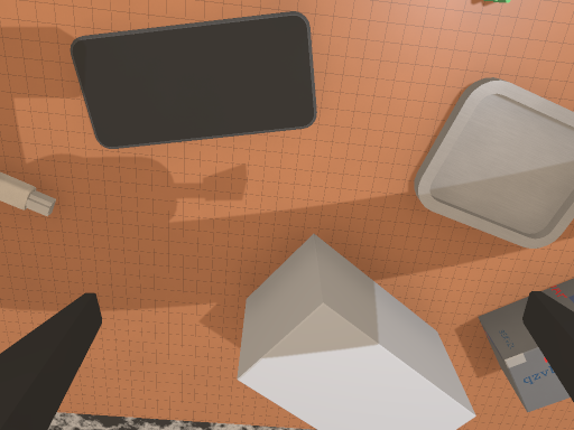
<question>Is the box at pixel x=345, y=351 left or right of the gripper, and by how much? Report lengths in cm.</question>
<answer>right: 2.8</answer>
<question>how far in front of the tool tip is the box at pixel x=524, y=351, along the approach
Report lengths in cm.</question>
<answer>15.0</answer>
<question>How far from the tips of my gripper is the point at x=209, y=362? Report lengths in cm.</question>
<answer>29.7</answer>
